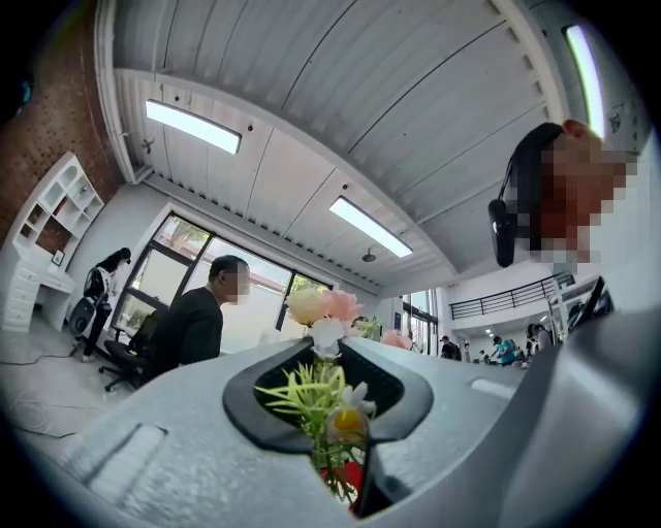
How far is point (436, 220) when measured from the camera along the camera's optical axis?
1.735m

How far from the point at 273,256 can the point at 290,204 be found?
1.142m

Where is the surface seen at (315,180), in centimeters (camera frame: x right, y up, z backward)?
(-12.9, 91.9, -166.6)

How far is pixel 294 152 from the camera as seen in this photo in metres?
1.392

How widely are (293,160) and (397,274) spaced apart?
285.7 cm

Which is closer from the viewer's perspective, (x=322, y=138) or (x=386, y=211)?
(x=322, y=138)

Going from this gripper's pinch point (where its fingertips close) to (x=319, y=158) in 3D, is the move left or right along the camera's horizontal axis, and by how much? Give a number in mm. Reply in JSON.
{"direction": "left", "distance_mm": 80}

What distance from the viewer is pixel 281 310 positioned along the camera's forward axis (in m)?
2.702

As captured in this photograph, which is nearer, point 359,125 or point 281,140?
point 359,125

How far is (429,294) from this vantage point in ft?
16.902

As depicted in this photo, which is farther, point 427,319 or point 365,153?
point 427,319

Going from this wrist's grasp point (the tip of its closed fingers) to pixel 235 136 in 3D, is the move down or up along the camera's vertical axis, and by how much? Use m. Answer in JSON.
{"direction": "up", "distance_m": 1.073}

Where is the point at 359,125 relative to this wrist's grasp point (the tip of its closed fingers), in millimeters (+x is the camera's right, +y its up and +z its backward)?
(275, 1221, -964)

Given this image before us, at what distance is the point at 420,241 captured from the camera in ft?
7.085

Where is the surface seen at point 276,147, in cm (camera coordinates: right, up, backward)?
(-52.1, 117.5, -136.9)

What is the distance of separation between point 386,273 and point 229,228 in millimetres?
3156

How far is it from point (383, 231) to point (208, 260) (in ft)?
9.174

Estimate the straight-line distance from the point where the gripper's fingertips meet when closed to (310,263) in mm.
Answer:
2882

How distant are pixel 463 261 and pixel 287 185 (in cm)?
307.8

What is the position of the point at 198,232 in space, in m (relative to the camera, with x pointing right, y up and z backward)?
(-2.317, 0.523, -2.351)

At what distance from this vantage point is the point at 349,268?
10.896ft

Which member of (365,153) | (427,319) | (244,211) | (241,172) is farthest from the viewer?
(427,319)

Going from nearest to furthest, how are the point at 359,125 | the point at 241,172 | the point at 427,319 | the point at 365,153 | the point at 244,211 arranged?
the point at 359,125, the point at 365,153, the point at 241,172, the point at 244,211, the point at 427,319

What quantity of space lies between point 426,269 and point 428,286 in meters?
0.327

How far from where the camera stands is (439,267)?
8.494ft

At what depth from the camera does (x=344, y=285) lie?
3316 mm

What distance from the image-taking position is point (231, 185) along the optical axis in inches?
73.55
